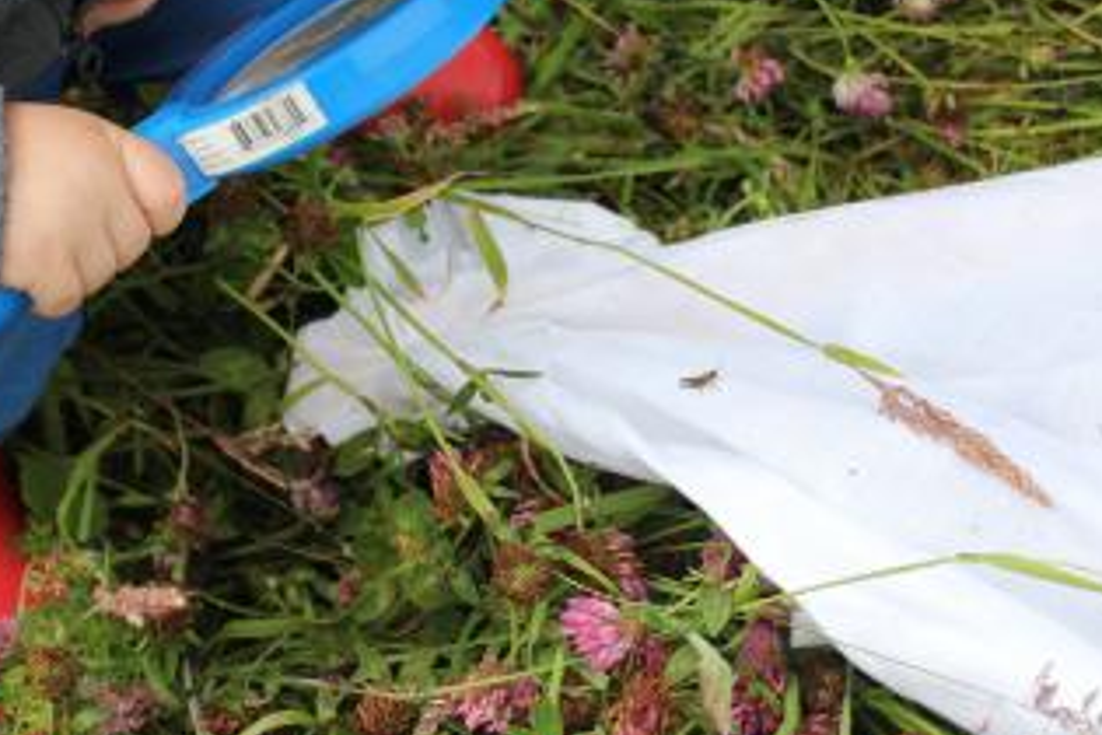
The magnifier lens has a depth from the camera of 94.3 cm.
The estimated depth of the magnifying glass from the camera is 88.7 cm.
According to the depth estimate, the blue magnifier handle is 84.8 cm from the camera.
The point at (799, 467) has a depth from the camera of 89.7 cm.
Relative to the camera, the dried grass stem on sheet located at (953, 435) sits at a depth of 88.0 cm.
